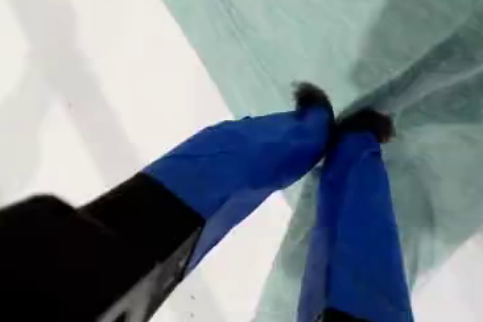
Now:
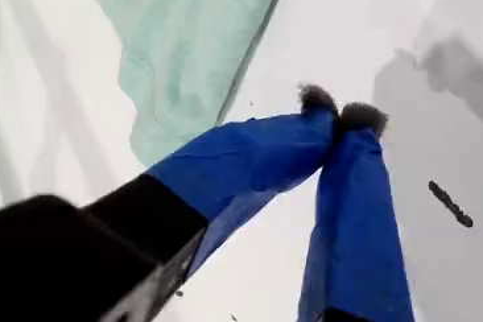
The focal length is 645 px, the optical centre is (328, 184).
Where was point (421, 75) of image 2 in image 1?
out of view
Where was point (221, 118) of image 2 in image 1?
hidden
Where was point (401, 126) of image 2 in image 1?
out of view
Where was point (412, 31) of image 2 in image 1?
out of view
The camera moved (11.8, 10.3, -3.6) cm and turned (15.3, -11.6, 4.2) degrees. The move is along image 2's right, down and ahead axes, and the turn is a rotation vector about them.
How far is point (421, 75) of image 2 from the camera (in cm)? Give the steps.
Same point in image 1: out of view, so can't triangulate
Estimated depth ≈ 19.0 cm
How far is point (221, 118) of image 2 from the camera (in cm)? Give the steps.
Same point in image 1: hidden, so can't triangulate
Estimated depth ≈ 28.0 cm
